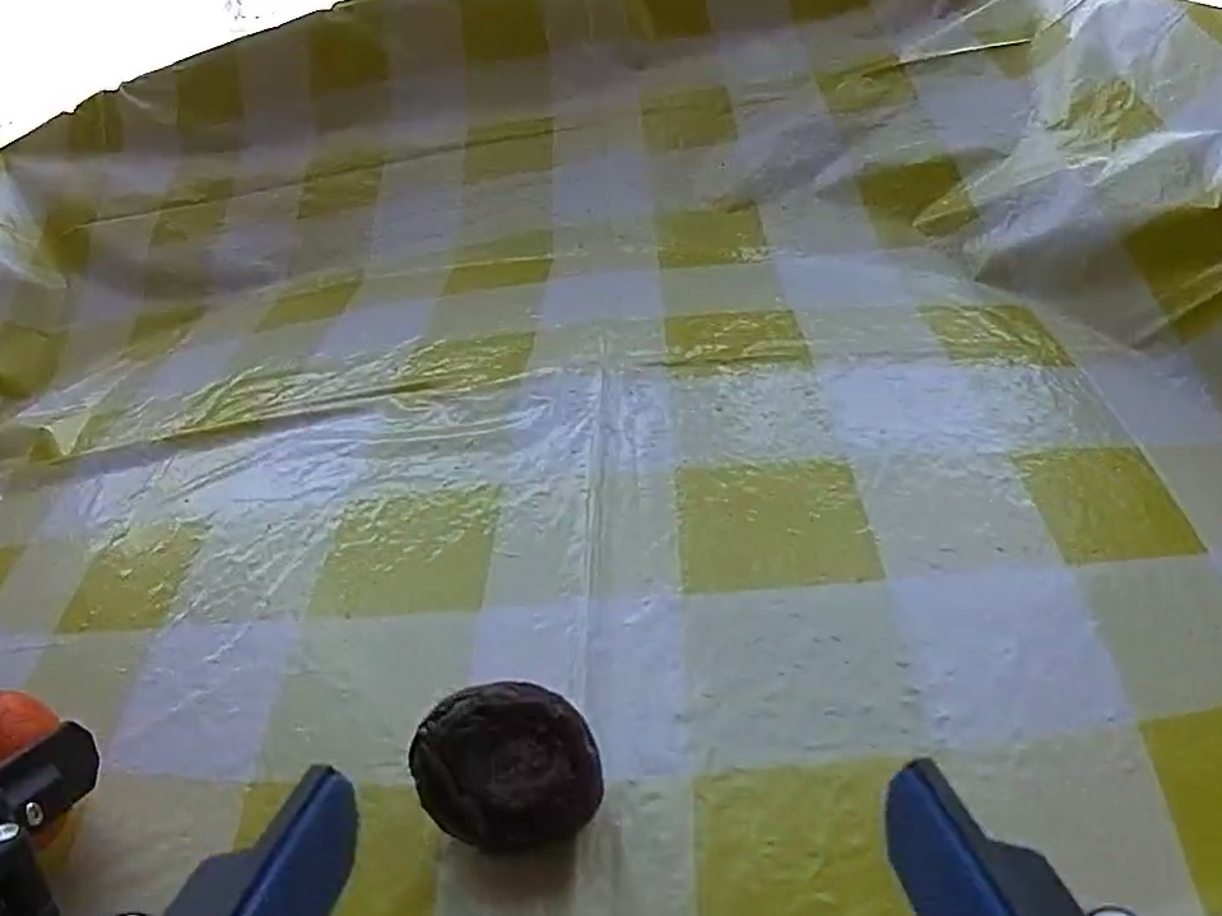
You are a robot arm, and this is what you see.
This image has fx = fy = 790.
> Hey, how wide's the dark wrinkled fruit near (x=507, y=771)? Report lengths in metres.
Approx. 0.039 metres.
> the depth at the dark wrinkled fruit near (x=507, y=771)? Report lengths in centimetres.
Approx. 15.6 centimetres.
